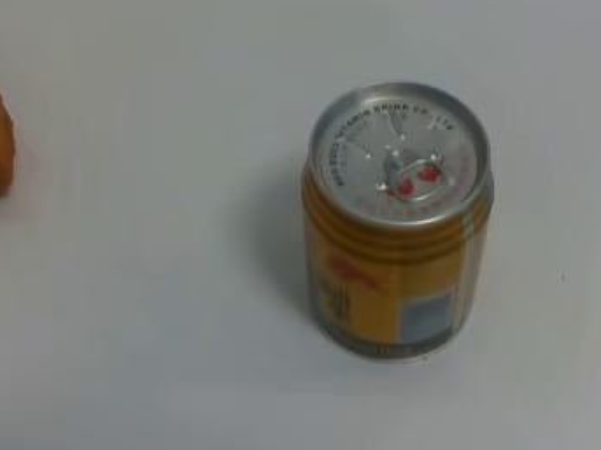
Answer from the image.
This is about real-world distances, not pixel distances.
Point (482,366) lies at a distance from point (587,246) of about 7cm.
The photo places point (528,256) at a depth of 42cm.
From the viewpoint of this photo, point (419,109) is 35cm away.
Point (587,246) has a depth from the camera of 43cm.
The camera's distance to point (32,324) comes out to 41cm.
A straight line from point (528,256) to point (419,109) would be 10cm long.
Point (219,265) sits 43cm from the camera.
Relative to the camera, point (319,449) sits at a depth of 38cm.
